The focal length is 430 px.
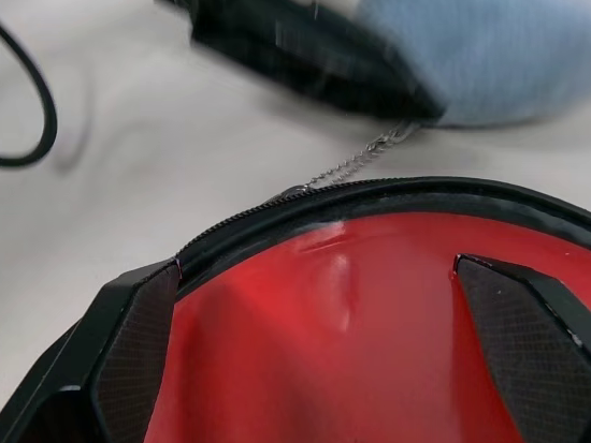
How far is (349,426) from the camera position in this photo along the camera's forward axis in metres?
0.094

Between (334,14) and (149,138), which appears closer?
(334,14)

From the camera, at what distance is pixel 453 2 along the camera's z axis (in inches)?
5.56

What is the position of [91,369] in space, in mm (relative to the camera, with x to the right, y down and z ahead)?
(-29, 21, 58)

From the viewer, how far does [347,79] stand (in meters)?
0.143

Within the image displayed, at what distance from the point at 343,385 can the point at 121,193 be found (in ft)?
0.388

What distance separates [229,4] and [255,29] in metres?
0.010

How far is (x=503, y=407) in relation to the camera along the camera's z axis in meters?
0.089

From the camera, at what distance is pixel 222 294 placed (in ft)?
0.367

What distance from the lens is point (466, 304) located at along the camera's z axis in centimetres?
10.8

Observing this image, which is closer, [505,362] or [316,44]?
[505,362]

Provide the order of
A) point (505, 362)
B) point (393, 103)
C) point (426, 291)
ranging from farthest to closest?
point (393, 103) → point (426, 291) → point (505, 362)

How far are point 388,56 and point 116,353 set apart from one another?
0.123 m

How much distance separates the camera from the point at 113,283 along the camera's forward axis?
7.7 centimetres

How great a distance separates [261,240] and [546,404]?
7.8 centimetres

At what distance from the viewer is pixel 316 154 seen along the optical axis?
0.167 meters

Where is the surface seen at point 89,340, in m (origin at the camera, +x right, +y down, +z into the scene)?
(-0.032, 0.018, 0.063)

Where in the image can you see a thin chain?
(347, 166)
